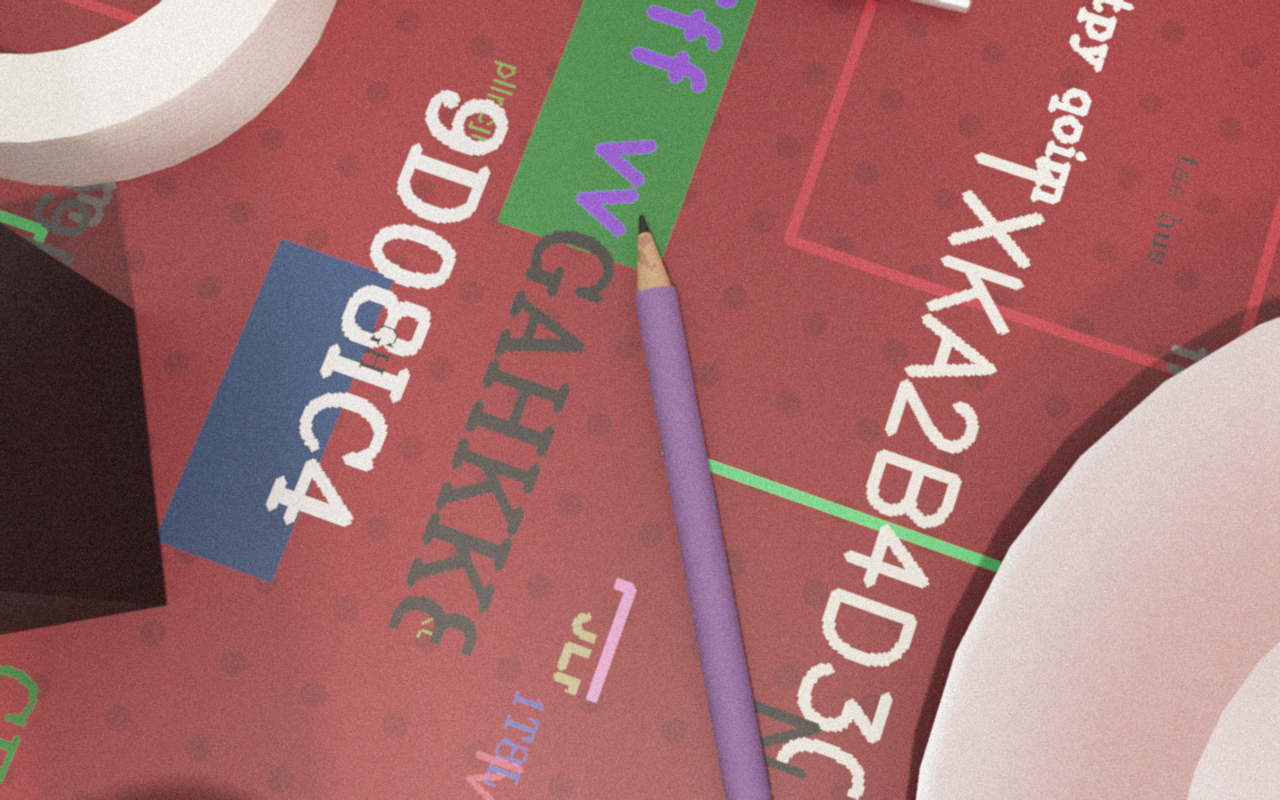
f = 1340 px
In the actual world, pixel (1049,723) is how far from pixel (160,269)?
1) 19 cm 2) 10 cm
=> 1
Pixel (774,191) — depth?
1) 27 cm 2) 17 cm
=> 1
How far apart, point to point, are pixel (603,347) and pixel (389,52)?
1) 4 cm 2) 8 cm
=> 2
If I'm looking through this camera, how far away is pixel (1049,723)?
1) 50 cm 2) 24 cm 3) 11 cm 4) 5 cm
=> 2
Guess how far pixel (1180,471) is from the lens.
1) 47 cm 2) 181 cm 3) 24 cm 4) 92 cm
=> 3
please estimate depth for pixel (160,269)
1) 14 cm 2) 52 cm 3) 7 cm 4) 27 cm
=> 4
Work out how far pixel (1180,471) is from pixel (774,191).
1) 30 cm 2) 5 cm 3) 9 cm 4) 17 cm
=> 3
